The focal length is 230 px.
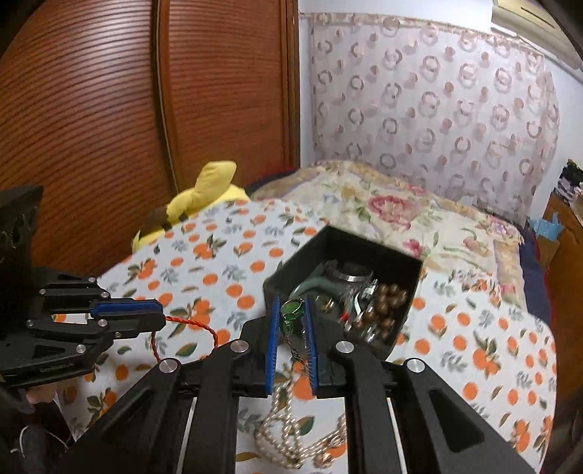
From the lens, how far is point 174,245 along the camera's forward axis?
35.6cm

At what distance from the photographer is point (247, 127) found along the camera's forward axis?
1000 millimetres

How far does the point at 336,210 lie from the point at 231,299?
791 millimetres

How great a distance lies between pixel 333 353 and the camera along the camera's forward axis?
7.5 centimetres

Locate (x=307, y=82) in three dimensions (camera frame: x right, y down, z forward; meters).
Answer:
(0.157, -1.497, 1.875)

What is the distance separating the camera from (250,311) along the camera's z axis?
25.0 cm

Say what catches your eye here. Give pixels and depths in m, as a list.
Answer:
- box [401, 315]: 0.186 m

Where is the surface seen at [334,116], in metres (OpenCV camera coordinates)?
(0.403, -1.136, 1.946)

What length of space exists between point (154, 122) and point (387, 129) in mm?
1777

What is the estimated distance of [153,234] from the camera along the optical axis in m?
0.521

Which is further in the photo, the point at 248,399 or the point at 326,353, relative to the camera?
the point at 248,399

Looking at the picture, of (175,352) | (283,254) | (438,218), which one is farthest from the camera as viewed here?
(438,218)

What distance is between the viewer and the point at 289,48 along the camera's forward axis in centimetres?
95.4

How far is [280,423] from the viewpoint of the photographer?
0.149 metres

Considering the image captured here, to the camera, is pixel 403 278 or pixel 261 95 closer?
pixel 403 278

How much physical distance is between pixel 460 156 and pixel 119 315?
2122 millimetres

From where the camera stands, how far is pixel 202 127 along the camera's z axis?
79.7 centimetres

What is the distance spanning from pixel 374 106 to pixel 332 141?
562mm
